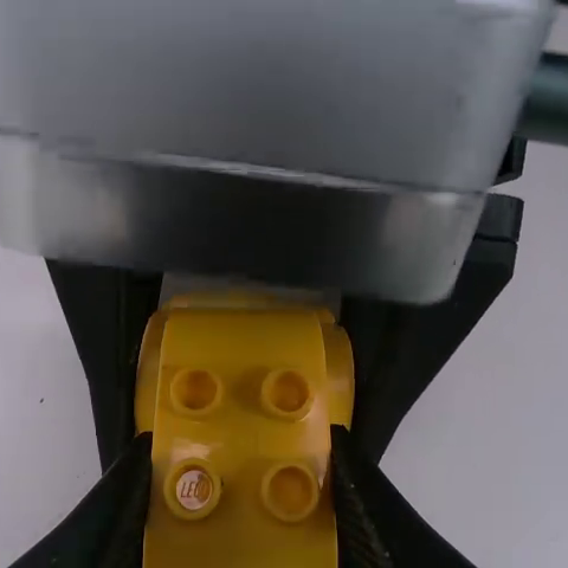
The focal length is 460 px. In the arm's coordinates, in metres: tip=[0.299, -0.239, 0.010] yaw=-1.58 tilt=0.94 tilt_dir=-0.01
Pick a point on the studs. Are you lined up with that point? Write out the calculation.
Studs: at (286, 394)
Where the gripper would land if lowered straight down: (240, 456)
Offset right in the picture ≈ 0.009 m
Offset up in the picture ≈ 0.008 m
Picture right, in the arm's axes = (cos(yaw), sin(yaw)) = (cos(-1.58), sin(-1.58)) = (-0.009, -1.000)
Picture up, in the arm's axes = (-sin(yaw), cos(yaw)) = (1.000, -0.009)
Move = offset right × picture right + offset up × picture up = 0.009 × (-0.009, -1.000) + 0.008 × (1.000, -0.009) = (0.008, -0.009) m
Target = tip + move = (0.299, -0.239) + (0.008, -0.009) = (0.307, -0.248) m
Length of the move = √(0.008² + (-0.009)²) = 0.012 m
Lined up (within 0.02 m)? 0.012 < 0.02, so yes
